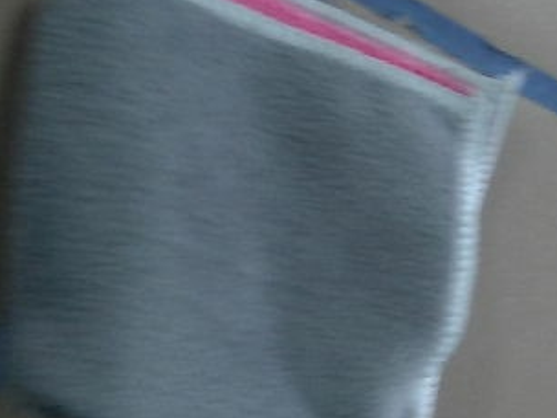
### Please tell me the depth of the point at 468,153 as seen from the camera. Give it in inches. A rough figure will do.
The point at 468,153 lies at roughly 9 inches from the camera.

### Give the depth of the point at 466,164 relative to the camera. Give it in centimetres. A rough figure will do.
The point at 466,164 sits 24 centimetres from the camera.

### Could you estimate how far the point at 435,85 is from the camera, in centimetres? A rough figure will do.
Relative to the camera, the point at 435,85 sits at a depth of 24 centimetres.

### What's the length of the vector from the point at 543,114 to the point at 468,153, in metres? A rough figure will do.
The vector from the point at 543,114 to the point at 468,153 has a length of 0.04 metres.

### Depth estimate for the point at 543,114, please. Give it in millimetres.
From the lens, the point at 543,114 is about 262 millimetres away.

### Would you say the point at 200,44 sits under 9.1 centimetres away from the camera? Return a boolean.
False

